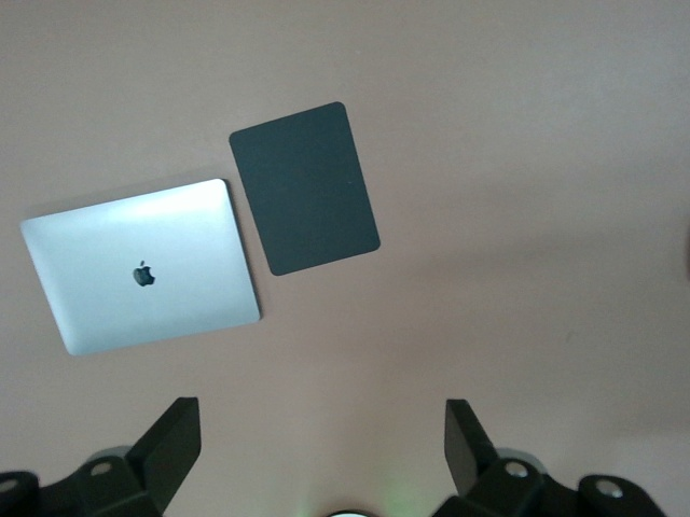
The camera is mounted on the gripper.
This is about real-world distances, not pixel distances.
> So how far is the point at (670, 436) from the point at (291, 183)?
Approximately 71.4 cm.
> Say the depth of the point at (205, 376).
Approximately 64.9 cm.
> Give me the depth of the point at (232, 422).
Approximately 66.6 cm.
